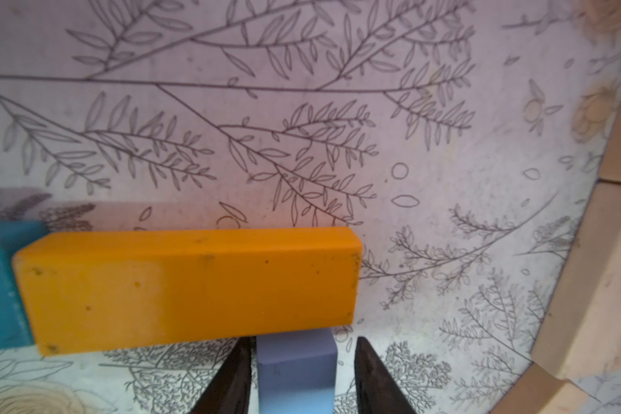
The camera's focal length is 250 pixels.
Question: Report the longest visible dimension of the orange block located at (190, 286). I need it in inches.
Answer: 3.5in

Question: Taking depth into account, what's the distance between the light blue block located at (295, 375) and the orange block located at (190, 286)? I need it in inches.
Answer: 1.6in

